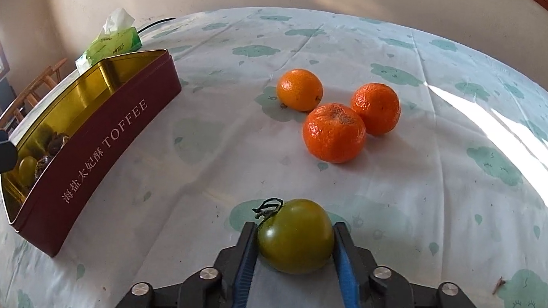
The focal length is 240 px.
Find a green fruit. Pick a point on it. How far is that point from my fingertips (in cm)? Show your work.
Where the fingertips would meet: pixel (295, 233), depth ≈ 12.9 cm
Green fruit: pixel (296, 237), depth ≈ 9.5 cm
Ahead = object depth − fingertip depth = 9.5 − 12.9 = -3.4 cm
Right of the fingertips ≈ 0.0 cm
Down from the fingertips ≈ -0.8 cm
Total distance = √(ahead² + right² + down²) = √((-3.4)² + 0.0² + (-0.8)²) = 3.5 cm
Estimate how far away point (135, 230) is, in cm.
12.7
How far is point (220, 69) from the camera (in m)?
0.26
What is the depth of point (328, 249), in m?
0.10
